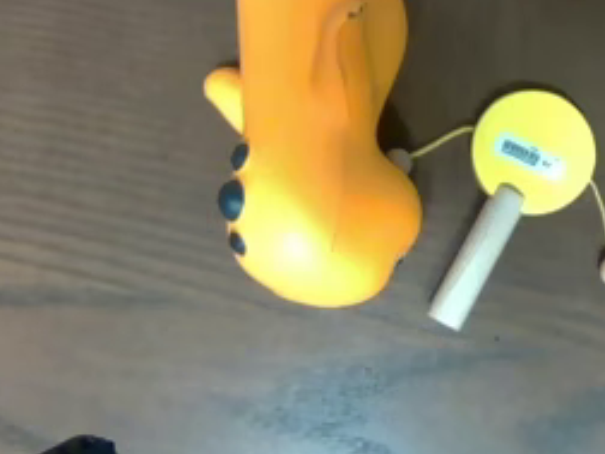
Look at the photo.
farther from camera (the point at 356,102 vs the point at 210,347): The point at 210,347
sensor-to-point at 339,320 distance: 32.0 cm
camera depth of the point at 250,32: 27.6 cm
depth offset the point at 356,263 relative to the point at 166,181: -6.8 cm
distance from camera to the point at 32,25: 34.5 cm
